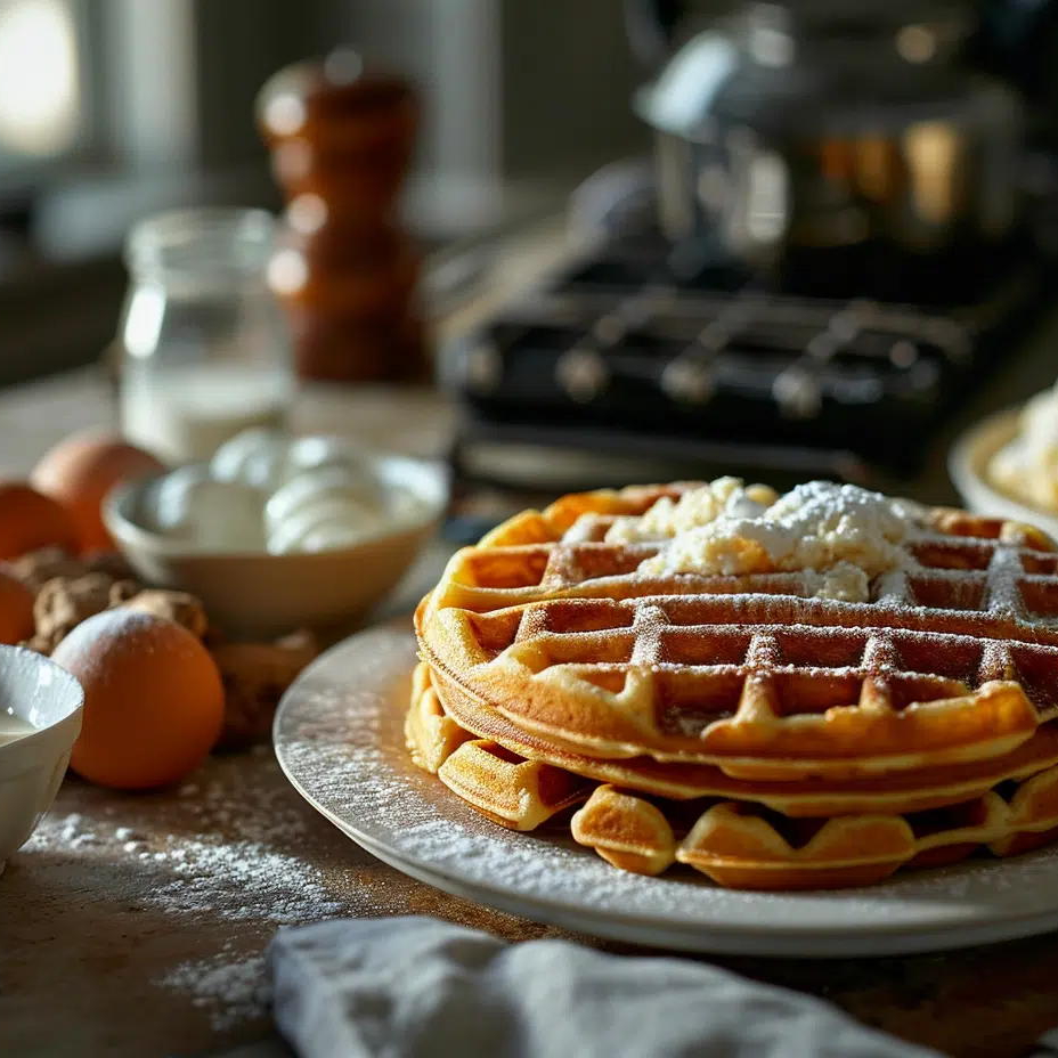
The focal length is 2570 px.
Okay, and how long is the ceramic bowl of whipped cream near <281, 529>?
About 0.107 metres, I think.

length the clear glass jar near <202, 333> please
That's around 0.098 metres.

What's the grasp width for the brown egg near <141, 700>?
Approximately 0.040 metres.

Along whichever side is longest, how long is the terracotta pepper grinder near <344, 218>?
Around 0.143 metres long.

